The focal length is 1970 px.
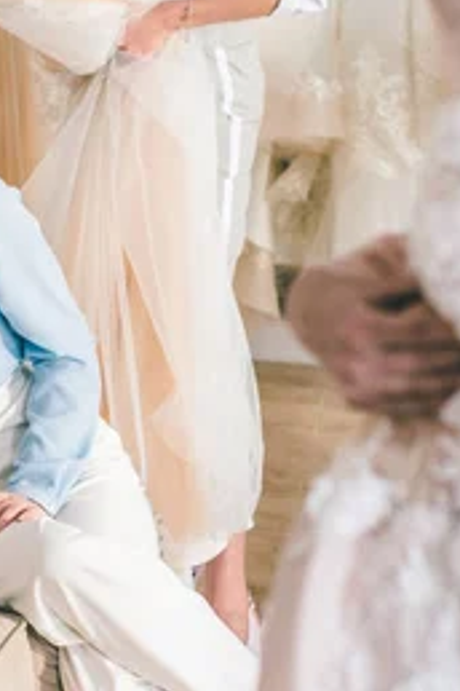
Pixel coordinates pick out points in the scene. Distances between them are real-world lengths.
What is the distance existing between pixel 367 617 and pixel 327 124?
124 inches

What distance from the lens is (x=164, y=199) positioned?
291 centimetres

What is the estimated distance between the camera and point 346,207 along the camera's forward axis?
13.4ft

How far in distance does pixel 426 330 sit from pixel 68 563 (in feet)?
4.13

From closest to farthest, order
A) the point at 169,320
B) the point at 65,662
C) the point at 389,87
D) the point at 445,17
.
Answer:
the point at 445,17 → the point at 65,662 → the point at 169,320 → the point at 389,87

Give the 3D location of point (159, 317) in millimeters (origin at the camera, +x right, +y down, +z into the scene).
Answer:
(-103, -41, 2887)

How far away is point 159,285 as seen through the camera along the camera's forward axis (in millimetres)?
2885

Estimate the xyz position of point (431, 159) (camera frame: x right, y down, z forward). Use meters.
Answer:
(0.10, -0.09, 0.95)

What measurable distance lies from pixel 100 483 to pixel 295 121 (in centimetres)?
182

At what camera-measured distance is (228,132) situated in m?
3.08

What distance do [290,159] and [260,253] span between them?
224 mm

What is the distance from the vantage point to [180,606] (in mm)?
2224

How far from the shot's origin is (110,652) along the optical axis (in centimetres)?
221

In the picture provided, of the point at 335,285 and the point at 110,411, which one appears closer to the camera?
the point at 335,285

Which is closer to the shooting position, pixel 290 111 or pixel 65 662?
pixel 65 662

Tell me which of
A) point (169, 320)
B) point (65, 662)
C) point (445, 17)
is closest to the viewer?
point (445, 17)

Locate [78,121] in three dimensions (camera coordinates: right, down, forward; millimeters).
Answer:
(-225, -333, 2929)

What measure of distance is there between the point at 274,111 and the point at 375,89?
0.21 meters

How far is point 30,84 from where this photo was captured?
3.08 metres

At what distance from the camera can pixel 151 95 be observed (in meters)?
2.92

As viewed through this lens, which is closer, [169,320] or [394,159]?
[169,320]

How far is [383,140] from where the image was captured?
405 centimetres

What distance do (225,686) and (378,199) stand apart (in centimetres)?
203
